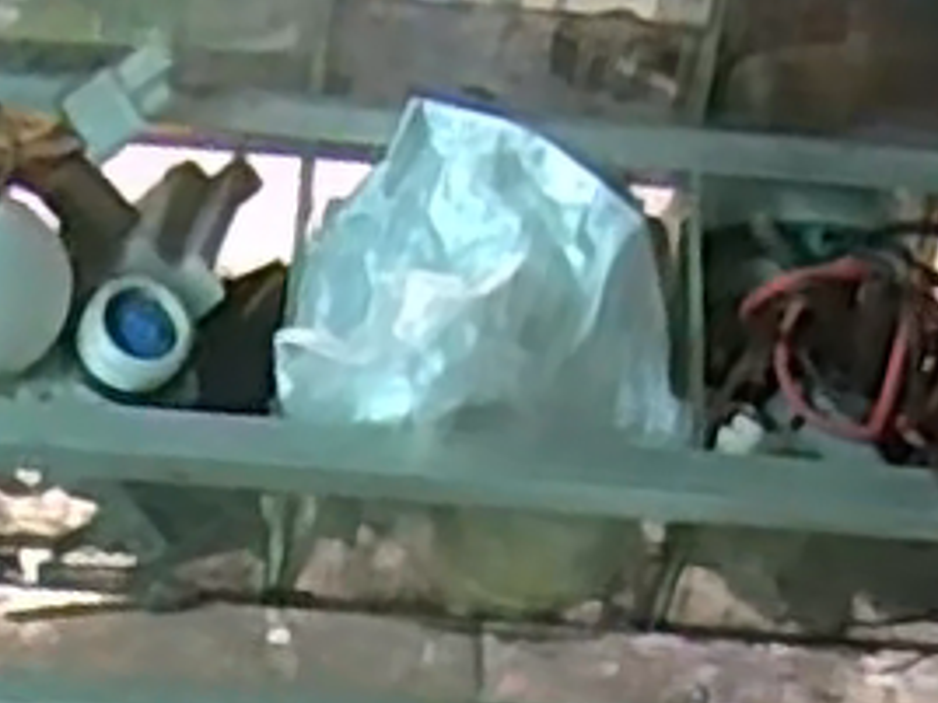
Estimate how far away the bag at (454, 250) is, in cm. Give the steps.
Edges: (276, 337), (669, 335)
True size ~ 9.7 cm
Size in the image = sqrt((669 - 276)**2 + (337 - 335)**2) = 393 px
Focal length ~ 2030 px
Distance = focal length * true size / size in the image = 2030 * 9.7 / 393 = 50.1 cm
